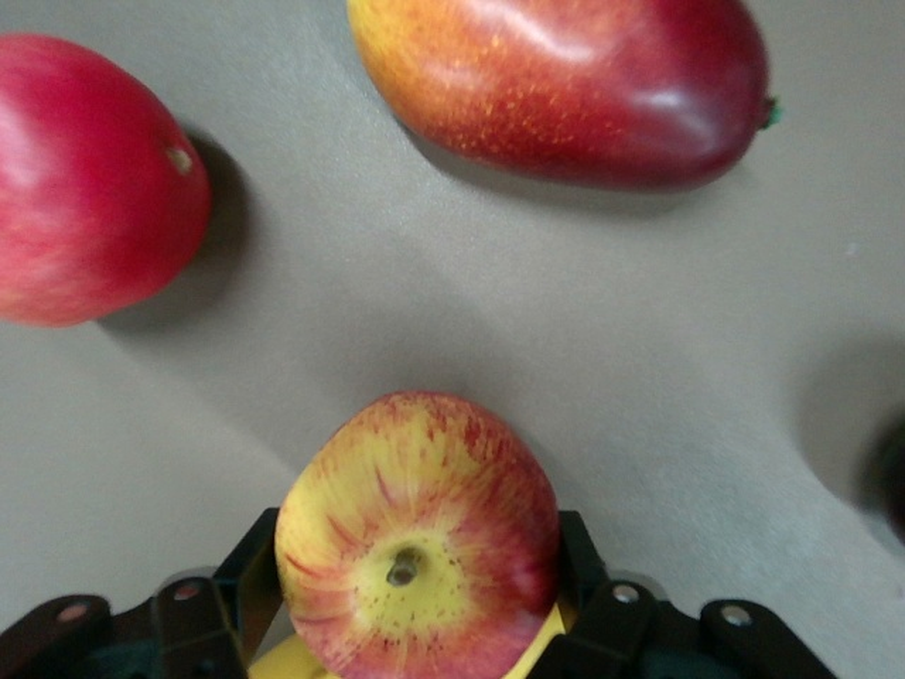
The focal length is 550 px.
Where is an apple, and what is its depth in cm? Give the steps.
Location: (416, 541)
Opposite edges: (276, 535), (557, 535)
Size in pixels = 557 − 276 = 281 px
True size ≈ 6.8 cm
Distance = focal length × true size ÷ size in pixels = 550 × 6.8 ÷ 281 = 13.3 cm
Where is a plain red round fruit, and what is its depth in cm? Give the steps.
Location: (105, 187)
Opposite edges: (105, 58), (105, 314)
Size in pixels = 314 − 58 = 256 px
True size ≈ 6.8 cm
Distance = focal length × true size ÷ size in pixels = 550 × 6.8 ÷ 256 = 14.6 cm
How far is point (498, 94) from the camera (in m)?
0.141
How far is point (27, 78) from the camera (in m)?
0.131
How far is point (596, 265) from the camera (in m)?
0.191
